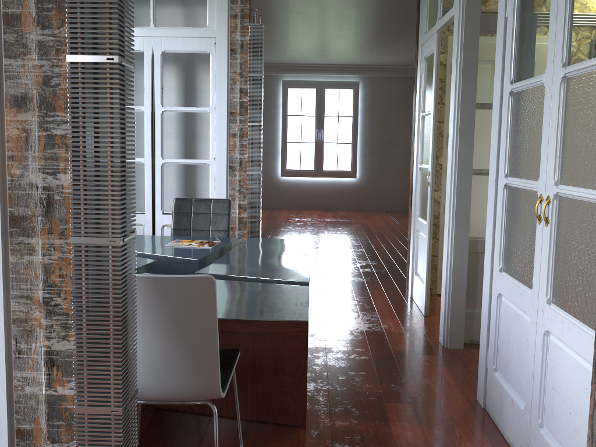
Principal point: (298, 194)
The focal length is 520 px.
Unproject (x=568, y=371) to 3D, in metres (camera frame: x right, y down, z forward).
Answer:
(0.95, 0.62, 1.81)

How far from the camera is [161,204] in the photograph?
434 centimetres

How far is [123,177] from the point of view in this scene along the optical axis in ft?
3.80

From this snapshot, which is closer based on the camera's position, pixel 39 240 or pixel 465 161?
pixel 39 240

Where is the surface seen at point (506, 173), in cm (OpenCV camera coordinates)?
(98, -10, 242)

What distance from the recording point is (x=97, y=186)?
115cm

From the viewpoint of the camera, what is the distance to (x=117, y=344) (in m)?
1.17

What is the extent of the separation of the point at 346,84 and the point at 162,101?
22.2ft

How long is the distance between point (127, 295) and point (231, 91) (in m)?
3.22

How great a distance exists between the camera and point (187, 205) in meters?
3.76

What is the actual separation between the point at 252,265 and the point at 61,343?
64.1 inches

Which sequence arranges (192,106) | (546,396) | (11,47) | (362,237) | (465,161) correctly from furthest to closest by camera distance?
1. (362,237)
2. (192,106)
3. (465,161)
4. (546,396)
5. (11,47)

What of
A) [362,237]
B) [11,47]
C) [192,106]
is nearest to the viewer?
[11,47]

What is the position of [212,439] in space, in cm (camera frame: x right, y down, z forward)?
(-38, 109, 230)

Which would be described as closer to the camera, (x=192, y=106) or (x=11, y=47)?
(x=11, y=47)

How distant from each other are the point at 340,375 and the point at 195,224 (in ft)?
4.93

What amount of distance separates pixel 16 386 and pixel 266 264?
1.69m

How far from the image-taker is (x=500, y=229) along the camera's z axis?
246 centimetres

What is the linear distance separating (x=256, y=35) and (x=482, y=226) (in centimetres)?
227

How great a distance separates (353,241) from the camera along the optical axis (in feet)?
23.8

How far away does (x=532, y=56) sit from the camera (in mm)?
2178

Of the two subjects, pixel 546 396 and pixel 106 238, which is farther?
pixel 546 396

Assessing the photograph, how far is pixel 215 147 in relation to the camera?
4.27 m
